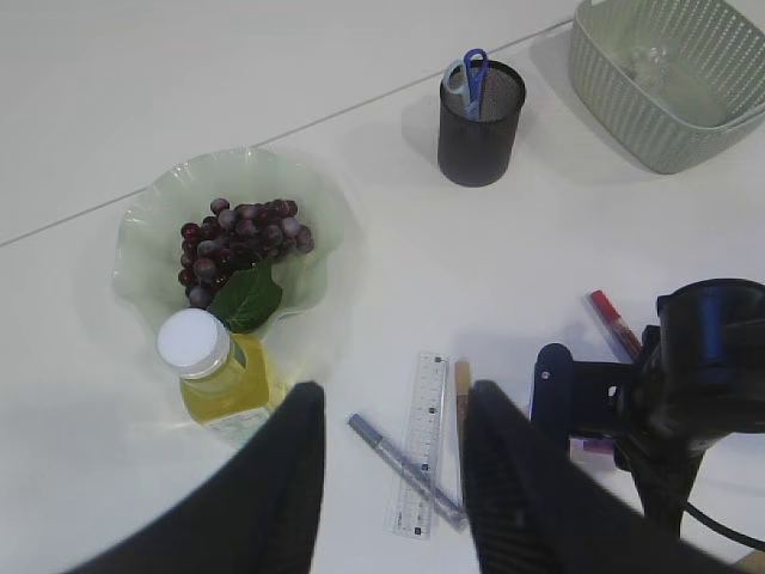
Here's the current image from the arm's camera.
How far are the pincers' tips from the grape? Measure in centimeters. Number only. 44.4
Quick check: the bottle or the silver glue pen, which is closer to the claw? bottle
